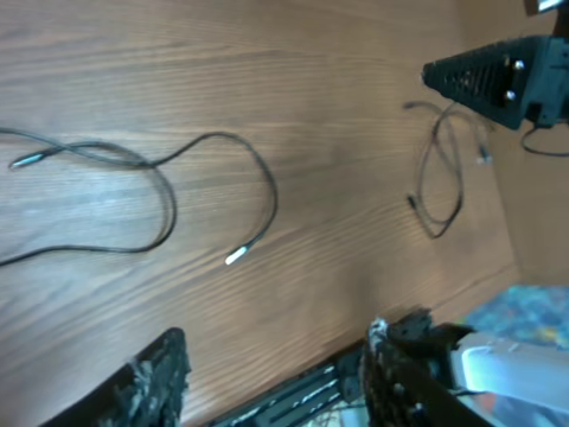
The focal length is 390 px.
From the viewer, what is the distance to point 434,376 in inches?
19.23

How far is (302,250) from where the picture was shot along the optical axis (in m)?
0.591

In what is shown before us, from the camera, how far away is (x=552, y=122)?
0.299m

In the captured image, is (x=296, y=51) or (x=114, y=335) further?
(x=296, y=51)

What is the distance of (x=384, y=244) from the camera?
69.8 cm

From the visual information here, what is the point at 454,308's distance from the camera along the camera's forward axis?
0.789 meters

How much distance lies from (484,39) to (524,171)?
336 millimetres

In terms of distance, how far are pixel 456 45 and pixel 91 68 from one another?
868mm

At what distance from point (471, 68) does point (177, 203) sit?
355mm

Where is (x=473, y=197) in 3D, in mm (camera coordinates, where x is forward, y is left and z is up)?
(896, -439, 37)

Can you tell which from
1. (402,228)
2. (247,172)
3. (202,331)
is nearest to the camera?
(202,331)

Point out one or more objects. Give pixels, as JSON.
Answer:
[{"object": "cable", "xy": [174, 214]}]

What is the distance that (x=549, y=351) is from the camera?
0.421 meters

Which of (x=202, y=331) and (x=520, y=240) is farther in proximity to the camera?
(x=520, y=240)

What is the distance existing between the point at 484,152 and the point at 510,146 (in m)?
0.058

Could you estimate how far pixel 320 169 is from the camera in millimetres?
637

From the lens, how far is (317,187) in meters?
0.627

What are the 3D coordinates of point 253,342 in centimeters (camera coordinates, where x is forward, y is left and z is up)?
(52.0, 4.3, -17.4)
